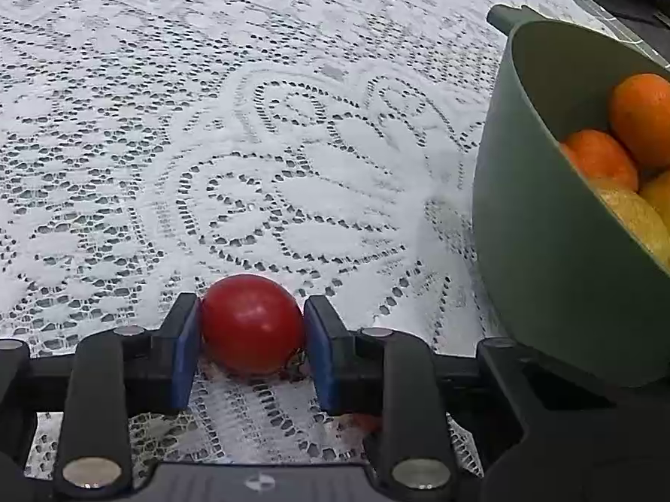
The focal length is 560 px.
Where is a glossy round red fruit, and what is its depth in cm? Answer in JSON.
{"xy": [253, 327], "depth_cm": 14.4}
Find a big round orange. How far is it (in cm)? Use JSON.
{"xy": [650, 117], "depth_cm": 21.4}
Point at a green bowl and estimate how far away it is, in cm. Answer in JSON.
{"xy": [575, 286], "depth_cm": 13.9}
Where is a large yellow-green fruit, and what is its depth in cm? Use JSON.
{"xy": [638, 215], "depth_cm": 16.4}
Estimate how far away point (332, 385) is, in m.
0.105
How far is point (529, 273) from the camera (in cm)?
15.9
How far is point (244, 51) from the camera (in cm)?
29.8
